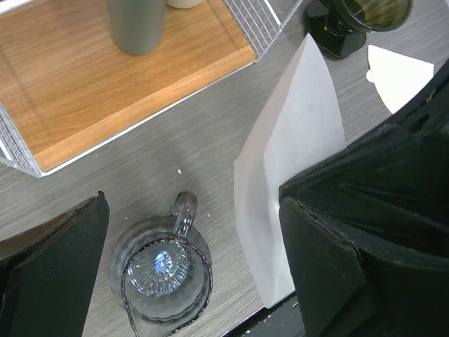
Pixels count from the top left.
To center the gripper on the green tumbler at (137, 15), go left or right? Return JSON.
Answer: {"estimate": "left"}
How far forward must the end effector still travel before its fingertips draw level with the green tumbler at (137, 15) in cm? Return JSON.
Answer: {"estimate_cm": 21.1}
